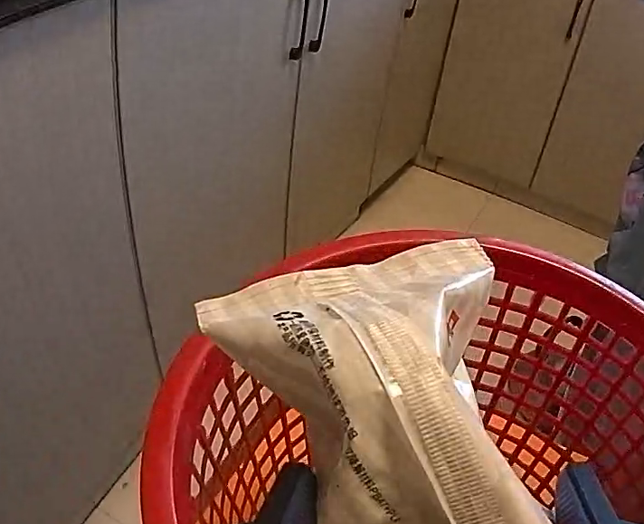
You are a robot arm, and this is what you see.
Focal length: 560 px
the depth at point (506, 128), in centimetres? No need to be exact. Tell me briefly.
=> Close to 152 cm.
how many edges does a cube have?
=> A cube has 12 edges.
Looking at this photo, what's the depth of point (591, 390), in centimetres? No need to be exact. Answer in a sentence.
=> I'd say 22 cm.
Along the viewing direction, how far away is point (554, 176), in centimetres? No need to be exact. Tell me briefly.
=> Somewhere near 151 cm.
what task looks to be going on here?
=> Moving a package into or out of a basket
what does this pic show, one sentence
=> A gripper's view of a cream plastic package over a red lattice basket, in a room with cabinets and a tiled floor.
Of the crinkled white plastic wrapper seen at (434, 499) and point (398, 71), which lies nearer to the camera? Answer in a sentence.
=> The crinkled white plastic wrapper seen at (434, 499) is closer.
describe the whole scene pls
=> A cream-colored plastic package with dark printed text is held over a red plastic basket with a lattice side. Dark gripper tips show at the bottom edge. Behind it are plain cabinets with dark handles and a beige tiled floor.
